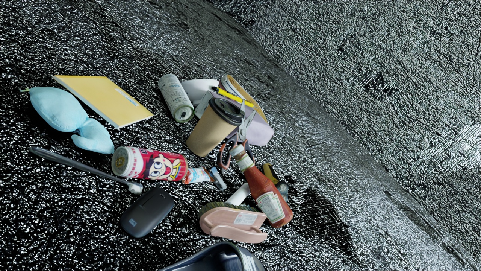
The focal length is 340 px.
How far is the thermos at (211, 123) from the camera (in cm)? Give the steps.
Opposite edges: (230, 101), (199, 156)
Physical size parallel to the image plane: about 14.9 cm
Size in the image = sqrt((230 - 199)^2 + (156 - 101)^2) = 63 px
Depth = focal length * physical size / size in the image = 340 * 14.9 / 63 = 80.4 cm
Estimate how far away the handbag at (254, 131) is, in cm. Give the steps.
Opposite edges: (200, 101), (270, 140)
Physical size parallel to the image plane: about 23.0 cm
Size in the image = sqrt((270 - 200)^2 + (140 - 101)^2) = 80 px
Depth = focal length * physical size / size in the image = 340 * 23.0 / 80 = 97.8 cm
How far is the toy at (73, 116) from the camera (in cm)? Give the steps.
Opposite edges: (38, 87), (105, 154)
Physical size parallel to the image plane: about 15.7 cm
Size in the image = sqrt((105 - 38)^2 + (154 - 87)^2) = 95 px
Depth = focal length * physical size / size in the image = 340 * 15.7 / 95 = 56.2 cm
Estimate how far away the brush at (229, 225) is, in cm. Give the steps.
Opposite edges: (199, 224), (267, 234)
Physical size parallel to the image plane: about 12.7 cm
Size in the image = sqrt((267 - 199)^2 + (234 - 224)^2) = 69 px
Depth = focal length * physical size / size in the image = 340 * 12.7 / 69 = 62.6 cm
